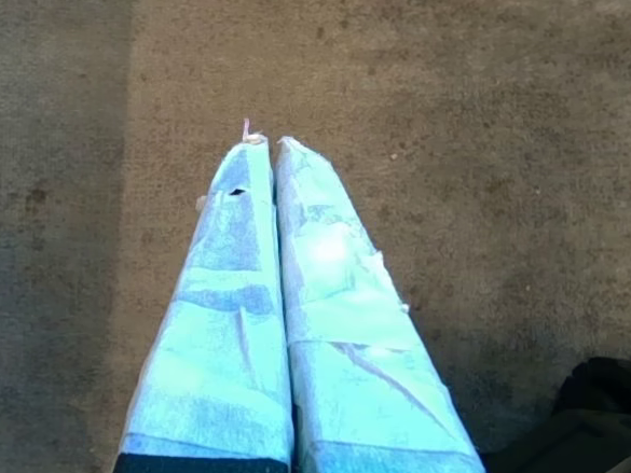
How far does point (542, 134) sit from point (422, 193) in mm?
112

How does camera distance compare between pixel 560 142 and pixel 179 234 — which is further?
pixel 560 142

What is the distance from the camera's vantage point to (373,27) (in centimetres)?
58.9

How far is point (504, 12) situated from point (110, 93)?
1.100 ft

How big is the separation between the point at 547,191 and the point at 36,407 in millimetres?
472

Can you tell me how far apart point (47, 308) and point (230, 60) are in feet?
0.849

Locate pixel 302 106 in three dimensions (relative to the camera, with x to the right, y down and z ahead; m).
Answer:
(-0.013, -0.109, 0.587)

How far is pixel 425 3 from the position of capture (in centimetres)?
59.4

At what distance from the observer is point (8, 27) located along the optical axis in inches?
21.18

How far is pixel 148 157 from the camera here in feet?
1.868

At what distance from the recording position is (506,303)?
63.3cm

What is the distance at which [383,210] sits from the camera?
607 millimetres

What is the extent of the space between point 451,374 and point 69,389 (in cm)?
32.6

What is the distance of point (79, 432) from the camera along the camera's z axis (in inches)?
23.01

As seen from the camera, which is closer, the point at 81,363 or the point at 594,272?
the point at 81,363

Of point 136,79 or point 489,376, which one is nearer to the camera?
point 136,79

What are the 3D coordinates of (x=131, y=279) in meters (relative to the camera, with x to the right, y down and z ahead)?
(-0.157, 0.037, 0.577)

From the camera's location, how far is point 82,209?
564mm

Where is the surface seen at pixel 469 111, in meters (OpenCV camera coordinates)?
(0.126, -0.105, 0.610)

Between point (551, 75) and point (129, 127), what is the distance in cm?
35.6

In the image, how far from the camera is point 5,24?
1.763 feet
